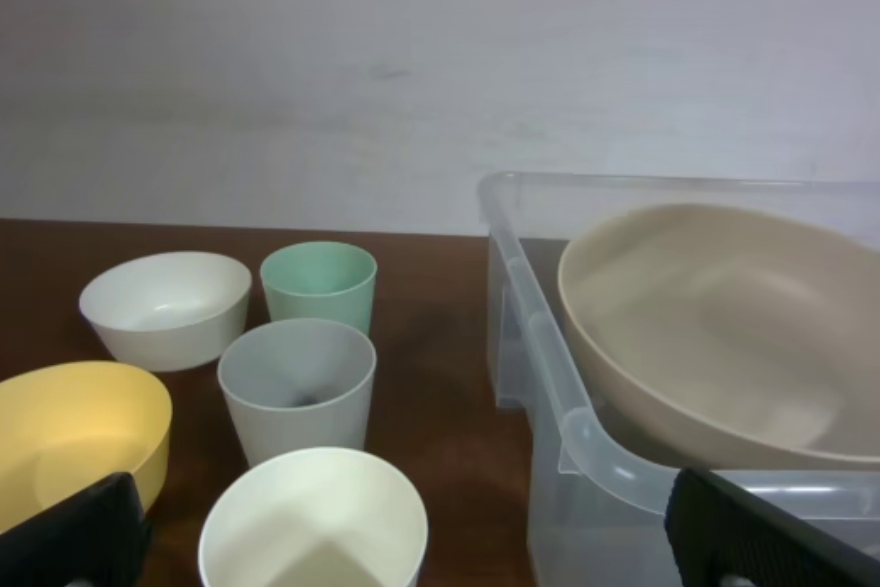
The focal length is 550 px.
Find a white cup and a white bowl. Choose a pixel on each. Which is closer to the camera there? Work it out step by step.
White cup: at (315, 525), depth ≈ 23.2 cm
White bowl: at (165, 303), depth ≈ 45.1 cm
Depths: 23.2 < 45.1
Closer: white cup
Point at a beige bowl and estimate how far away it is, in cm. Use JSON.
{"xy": [747, 323], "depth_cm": 35.4}
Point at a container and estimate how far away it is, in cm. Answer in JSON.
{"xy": [601, 479], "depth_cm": 14.3}
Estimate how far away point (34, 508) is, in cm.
28.7
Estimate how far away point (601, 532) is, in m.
0.18
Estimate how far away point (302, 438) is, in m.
0.25
